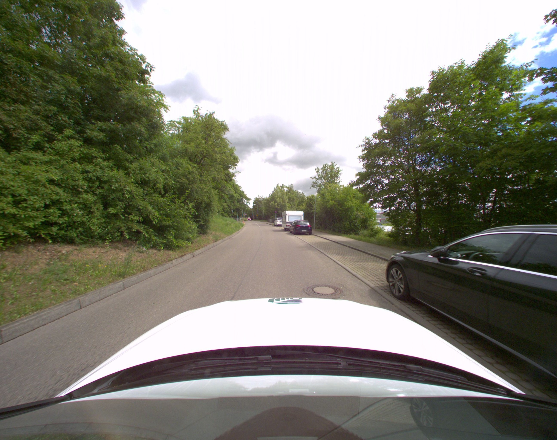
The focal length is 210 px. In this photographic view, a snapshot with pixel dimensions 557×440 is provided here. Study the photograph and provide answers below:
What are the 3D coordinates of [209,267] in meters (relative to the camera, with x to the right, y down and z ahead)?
(-2.40, 1.60, 6.88)

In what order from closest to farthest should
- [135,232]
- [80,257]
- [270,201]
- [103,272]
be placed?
1. [103,272]
2. [80,257]
3. [135,232]
4. [270,201]

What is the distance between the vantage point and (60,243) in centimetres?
533

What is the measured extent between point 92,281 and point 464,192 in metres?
11.9

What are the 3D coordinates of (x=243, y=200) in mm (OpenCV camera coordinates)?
(-12842, -5819, 69483)

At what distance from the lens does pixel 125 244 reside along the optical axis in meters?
7.09

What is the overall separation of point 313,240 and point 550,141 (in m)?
11.6

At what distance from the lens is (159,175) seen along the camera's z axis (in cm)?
811

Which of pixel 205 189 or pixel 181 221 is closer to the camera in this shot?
pixel 181 221

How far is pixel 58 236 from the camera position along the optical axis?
540cm

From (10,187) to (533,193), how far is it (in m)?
13.3

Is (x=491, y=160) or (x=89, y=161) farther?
(x=491, y=160)

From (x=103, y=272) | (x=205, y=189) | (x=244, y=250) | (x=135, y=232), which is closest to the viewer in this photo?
(x=103, y=272)

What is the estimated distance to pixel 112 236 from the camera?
666 cm

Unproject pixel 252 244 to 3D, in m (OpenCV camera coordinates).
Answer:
(-1.90, 1.58, 13.13)

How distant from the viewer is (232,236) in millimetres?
18260

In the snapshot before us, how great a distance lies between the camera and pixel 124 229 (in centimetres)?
705

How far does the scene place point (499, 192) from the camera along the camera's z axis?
7253 millimetres

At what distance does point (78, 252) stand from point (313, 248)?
8906 millimetres

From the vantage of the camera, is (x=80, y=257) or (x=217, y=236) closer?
(x=80, y=257)

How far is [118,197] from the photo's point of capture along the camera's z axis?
21.8 feet

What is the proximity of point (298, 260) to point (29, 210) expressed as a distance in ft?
23.6

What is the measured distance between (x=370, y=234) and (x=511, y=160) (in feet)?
35.6
